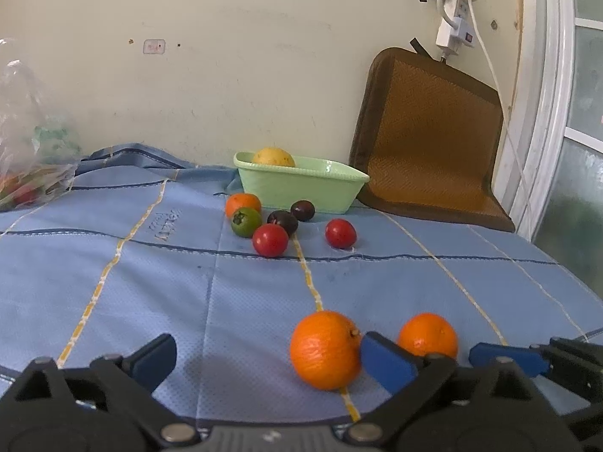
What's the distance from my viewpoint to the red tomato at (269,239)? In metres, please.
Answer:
Approximately 0.257 m
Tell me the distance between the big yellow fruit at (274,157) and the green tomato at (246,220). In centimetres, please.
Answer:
Approximately 18.6 cm
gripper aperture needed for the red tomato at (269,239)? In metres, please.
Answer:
Approximately 0.029 m
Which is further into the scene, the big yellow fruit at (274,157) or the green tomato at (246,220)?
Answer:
The big yellow fruit
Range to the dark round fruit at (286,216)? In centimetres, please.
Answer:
Approximately 30.1 cm
